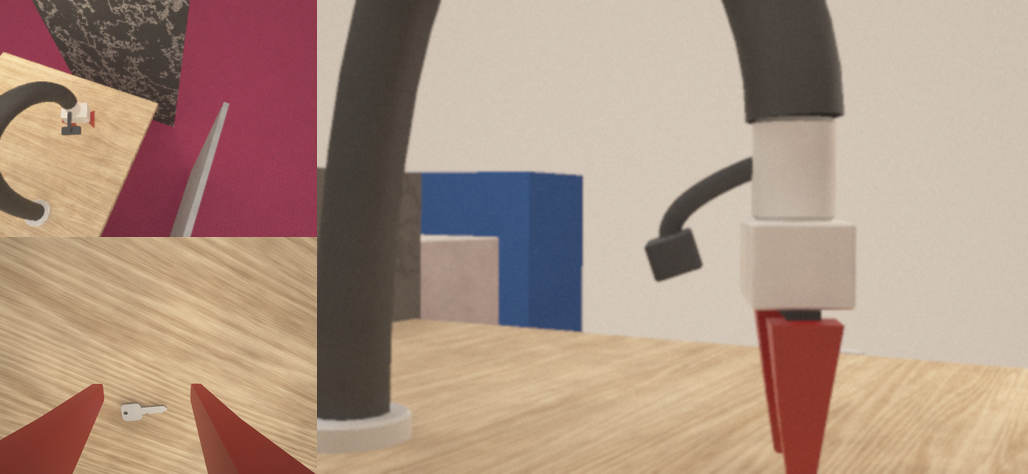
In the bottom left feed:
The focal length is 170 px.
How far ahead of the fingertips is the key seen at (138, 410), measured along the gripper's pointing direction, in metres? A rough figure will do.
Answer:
0.02 metres.
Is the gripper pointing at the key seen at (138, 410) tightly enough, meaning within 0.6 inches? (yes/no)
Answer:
No.
